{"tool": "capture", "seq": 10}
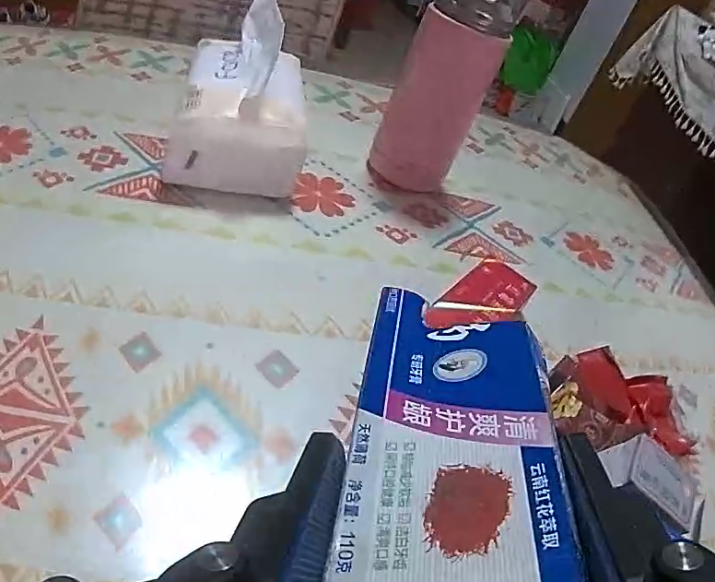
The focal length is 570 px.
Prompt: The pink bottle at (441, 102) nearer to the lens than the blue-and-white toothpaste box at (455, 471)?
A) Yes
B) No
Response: B)

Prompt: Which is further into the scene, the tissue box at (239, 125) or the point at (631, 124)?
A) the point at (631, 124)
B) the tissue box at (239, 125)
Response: A)

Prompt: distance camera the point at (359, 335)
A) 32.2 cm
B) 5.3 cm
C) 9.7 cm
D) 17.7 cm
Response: A)

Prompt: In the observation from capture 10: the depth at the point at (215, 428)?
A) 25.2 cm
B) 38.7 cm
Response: A)

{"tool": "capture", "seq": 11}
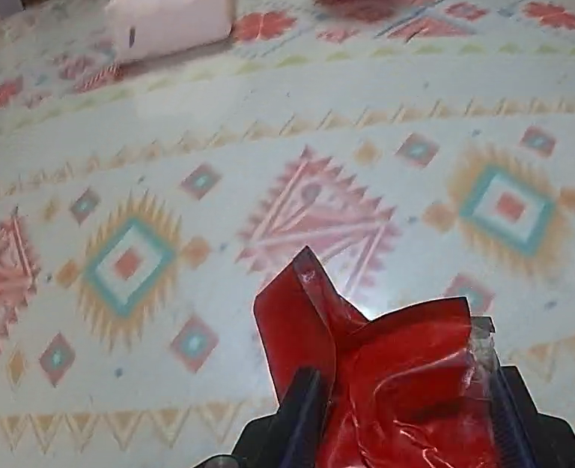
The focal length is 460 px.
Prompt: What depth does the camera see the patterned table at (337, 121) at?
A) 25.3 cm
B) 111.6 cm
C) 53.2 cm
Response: A)

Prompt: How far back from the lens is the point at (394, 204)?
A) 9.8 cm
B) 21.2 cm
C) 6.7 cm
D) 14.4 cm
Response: B)

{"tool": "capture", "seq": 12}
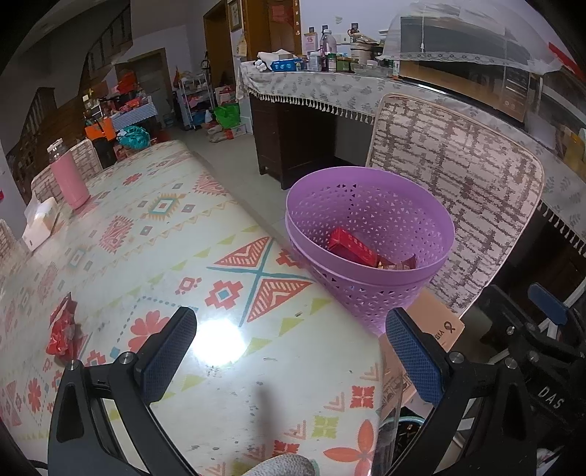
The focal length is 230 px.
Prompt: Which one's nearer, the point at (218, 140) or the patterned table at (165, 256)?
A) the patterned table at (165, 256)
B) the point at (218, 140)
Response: A)

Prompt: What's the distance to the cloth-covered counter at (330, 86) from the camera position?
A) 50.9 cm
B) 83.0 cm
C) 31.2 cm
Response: B)

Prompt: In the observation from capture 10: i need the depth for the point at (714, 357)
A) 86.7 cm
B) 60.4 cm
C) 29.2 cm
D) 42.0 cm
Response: D)

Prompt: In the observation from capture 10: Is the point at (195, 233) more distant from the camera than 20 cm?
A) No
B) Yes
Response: B)

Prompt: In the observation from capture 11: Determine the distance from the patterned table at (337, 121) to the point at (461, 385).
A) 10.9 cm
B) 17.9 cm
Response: B)

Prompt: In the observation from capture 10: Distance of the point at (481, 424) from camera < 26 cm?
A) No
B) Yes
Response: B)

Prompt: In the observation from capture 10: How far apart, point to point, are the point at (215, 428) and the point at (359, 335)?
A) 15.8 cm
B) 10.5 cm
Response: B)

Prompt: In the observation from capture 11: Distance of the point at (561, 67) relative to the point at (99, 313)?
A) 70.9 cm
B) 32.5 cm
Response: B)

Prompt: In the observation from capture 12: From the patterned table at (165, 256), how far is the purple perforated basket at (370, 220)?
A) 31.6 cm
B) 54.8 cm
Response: A)

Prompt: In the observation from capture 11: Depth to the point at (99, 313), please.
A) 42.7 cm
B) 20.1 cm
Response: B)

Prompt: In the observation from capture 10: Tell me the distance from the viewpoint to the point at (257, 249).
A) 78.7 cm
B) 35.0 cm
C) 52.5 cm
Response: B)

